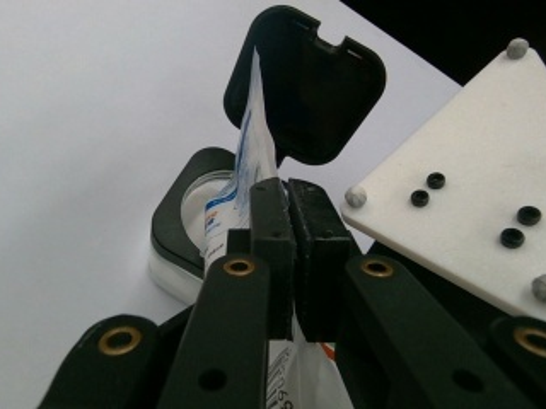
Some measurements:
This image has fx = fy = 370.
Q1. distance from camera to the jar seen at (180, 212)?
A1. about 19.2 centimetres

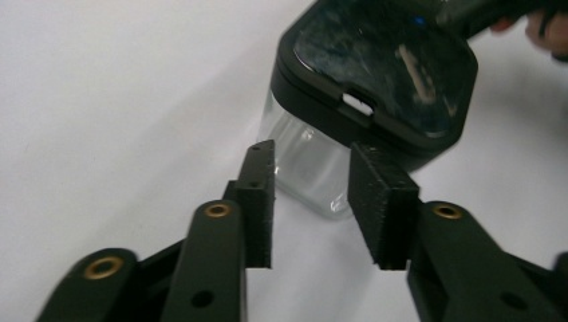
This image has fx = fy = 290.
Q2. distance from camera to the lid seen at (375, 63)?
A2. about 11.5 centimetres

